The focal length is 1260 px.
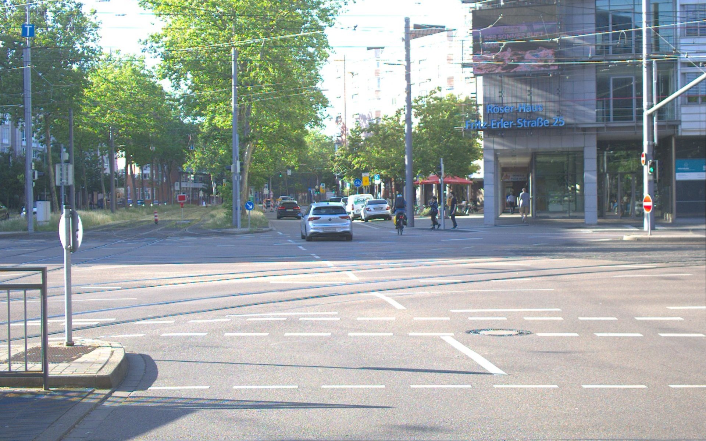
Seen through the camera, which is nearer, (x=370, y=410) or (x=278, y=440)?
(x=278, y=440)

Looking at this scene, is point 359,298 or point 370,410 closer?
point 370,410

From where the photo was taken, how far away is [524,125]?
62.7 metres

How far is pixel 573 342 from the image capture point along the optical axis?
13535 millimetres

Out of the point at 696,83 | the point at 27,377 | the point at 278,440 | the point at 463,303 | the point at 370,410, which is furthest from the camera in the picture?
the point at 696,83

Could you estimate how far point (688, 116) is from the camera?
202 feet

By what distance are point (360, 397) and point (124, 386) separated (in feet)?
6.60

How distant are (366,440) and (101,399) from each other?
2.63m

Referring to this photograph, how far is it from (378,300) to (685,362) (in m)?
7.69

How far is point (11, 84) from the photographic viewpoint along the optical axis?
6969 cm

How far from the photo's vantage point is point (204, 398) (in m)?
9.67

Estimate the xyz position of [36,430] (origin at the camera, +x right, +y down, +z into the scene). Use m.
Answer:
(-2.06, 1.40, 8.27)

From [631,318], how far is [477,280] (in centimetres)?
735

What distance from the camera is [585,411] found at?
9089 mm

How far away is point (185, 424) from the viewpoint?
8.63 metres

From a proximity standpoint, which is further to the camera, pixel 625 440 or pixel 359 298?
pixel 359 298

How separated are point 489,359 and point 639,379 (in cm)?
169

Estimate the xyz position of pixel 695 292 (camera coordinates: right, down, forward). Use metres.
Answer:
(5.47, 1.20, 19.98)

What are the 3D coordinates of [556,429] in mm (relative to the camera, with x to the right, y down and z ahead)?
(1385, 1427, 8467)

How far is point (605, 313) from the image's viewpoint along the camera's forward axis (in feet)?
54.9

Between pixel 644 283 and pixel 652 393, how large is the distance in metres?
11.9

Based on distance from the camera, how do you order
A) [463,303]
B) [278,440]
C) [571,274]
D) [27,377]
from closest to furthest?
[278,440]
[27,377]
[463,303]
[571,274]

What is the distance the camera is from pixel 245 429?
852 centimetres
